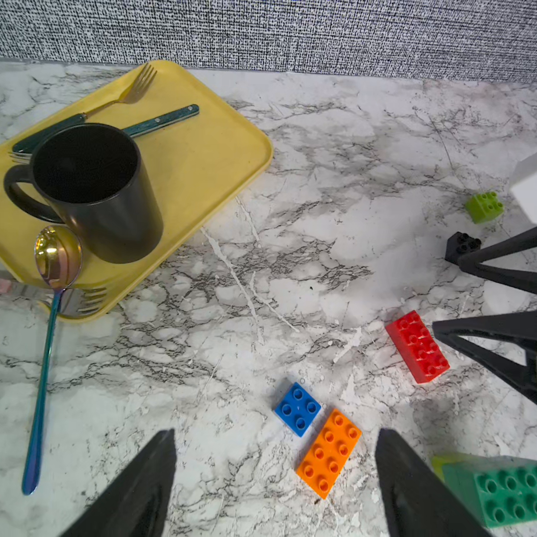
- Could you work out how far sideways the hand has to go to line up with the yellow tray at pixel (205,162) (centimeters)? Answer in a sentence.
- To line the gripper up with the yellow tray at pixel (205,162), it needs to move 8.0 centimeters to the left.
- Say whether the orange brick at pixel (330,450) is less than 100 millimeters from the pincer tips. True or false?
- false
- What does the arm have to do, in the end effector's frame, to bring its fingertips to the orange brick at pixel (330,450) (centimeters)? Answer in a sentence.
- The fingertips will meet the orange brick at pixel (330,450) after a gripper-frame move of 5.2 centimeters to the right, 16.3 centimeters down and 10.9 centimeters forward.
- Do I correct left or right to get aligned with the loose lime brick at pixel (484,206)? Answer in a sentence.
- The lateral correction needed for the loose lime brick at pixel (484,206) is to the right.
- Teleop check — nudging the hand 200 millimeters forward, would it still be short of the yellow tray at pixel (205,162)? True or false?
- true
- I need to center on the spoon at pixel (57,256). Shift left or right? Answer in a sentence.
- The lateral correction needed for the spoon at pixel (57,256) is to the left.
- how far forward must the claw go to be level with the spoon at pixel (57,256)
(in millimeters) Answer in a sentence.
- The remaining forward travel before the fingers are even with the spoon at pixel (57,256) is 183 millimeters.
